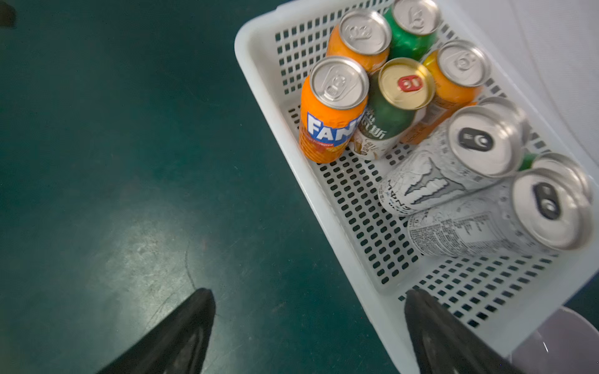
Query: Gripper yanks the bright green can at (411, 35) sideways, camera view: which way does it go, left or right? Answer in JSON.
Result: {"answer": "left"}
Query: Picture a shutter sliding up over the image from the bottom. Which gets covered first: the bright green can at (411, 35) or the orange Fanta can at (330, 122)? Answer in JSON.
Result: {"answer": "the orange Fanta can"}
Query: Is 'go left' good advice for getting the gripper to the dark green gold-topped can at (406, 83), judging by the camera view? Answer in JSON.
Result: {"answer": "no"}
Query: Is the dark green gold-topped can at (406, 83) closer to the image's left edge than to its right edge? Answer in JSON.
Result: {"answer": "no"}
